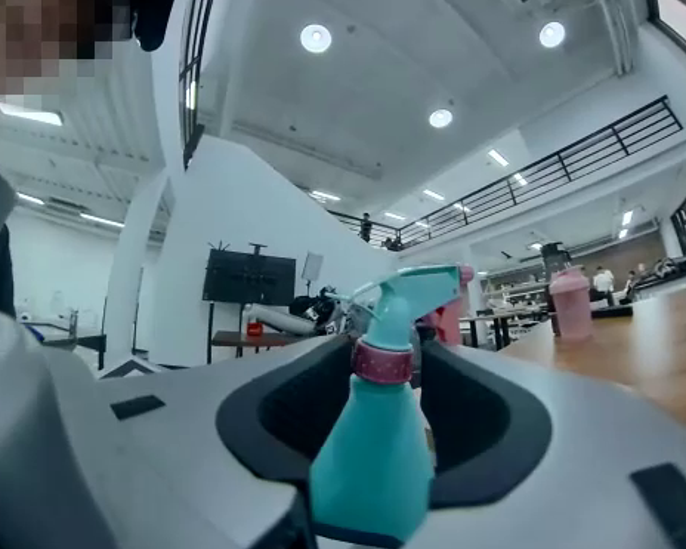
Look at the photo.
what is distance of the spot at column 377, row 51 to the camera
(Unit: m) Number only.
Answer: 2.577
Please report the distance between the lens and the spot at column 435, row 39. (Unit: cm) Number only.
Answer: 218.2
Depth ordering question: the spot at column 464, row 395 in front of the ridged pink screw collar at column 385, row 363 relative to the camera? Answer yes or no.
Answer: Yes
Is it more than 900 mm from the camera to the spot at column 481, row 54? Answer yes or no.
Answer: Yes
